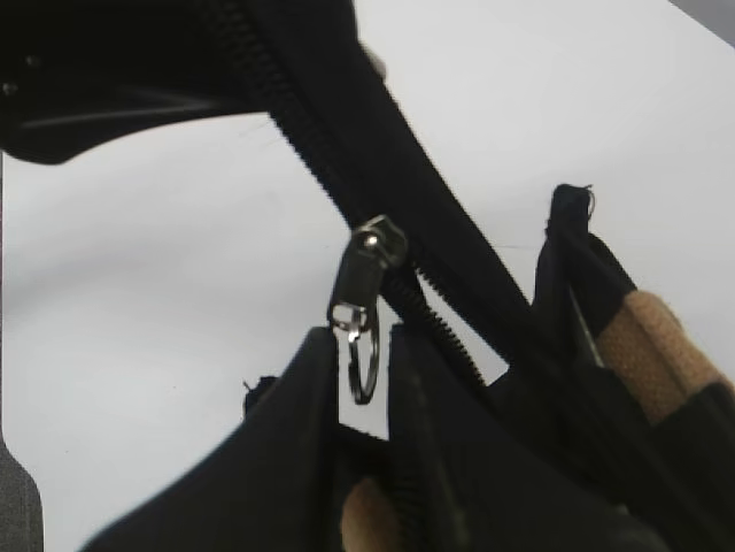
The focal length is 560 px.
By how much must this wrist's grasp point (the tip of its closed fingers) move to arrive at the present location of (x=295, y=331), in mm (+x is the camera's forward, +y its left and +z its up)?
(229, 45, -22)

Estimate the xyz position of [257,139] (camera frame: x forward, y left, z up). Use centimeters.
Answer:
(44.8, 8.9, 9.2)

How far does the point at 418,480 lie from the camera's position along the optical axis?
82mm

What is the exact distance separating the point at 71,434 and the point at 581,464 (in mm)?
325

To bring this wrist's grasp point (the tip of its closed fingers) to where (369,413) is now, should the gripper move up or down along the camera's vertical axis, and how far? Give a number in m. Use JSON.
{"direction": "down", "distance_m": 0.063}

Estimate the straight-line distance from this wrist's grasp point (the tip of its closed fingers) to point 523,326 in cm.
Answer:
3.6

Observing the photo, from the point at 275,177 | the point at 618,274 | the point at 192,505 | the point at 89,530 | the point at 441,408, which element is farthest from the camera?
the point at 275,177

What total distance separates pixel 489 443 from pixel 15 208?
1.645 ft

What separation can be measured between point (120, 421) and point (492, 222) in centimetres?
26.0

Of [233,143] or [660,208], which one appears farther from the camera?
[233,143]

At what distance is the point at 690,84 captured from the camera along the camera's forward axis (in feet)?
1.26

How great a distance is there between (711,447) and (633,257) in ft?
0.75

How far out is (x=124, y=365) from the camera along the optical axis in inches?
14.33

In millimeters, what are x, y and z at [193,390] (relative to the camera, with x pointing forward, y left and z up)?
(344, 107, -82)

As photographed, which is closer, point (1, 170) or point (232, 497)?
point (232, 497)

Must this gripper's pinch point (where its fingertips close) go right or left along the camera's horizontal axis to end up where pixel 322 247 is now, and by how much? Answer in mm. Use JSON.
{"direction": "left", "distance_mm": 31}

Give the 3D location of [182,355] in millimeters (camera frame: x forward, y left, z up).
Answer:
(359, 119, -64)

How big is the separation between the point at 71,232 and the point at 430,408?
1.401ft

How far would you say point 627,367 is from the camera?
5.64 inches

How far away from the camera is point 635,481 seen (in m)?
0.11

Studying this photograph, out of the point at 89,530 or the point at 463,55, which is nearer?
the point at 89,530

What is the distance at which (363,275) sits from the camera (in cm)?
11.4

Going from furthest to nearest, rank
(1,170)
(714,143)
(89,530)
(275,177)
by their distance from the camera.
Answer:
(1,170), (275,177), (714,143), (89,530)

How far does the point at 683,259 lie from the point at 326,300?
8.24 inches

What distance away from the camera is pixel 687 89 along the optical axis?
38.1 centimetres

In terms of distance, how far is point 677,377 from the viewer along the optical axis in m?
0.13

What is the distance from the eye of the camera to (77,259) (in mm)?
421
